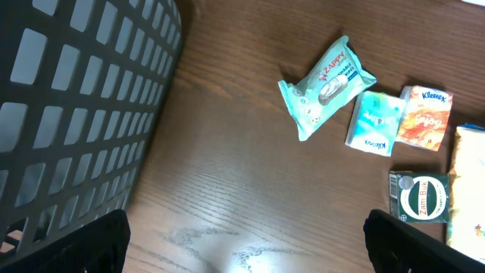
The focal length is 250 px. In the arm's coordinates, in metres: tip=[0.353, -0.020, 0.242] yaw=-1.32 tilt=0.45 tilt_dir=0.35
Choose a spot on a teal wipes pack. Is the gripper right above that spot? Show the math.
Teal wipes pack: at (337, 80)
Going straight down, the gripper lands at: (252, 159)
Gap right in the image ~ 0.102 m
Gap up in the image ~ 0.102 m
Image right, in the arm's axes = (cos(yaw), sin(yaw)) = (cos(-1.32), sin(-1.32)) = (0.248, -0.969)
Image up, in the arm's axes = (-sin(yaw), cos(yaw)) = (0.969, 0.248)
Move = gap right * image right + gap up * image up = 0.102 * (0.248, -0.969) + 0.102 * (0.969, 0.248) = (0.124, -0.074) m
New position = tip + move = (0.353, -0.020) + (0.124, -0.074) = (0.477, -0.094) m
Length of the move = sqrt(0.124**2 + (-0.074)**2) = 0.144 m
Lined up (within 0.02 m)? 0.144 >= 0.02, so no
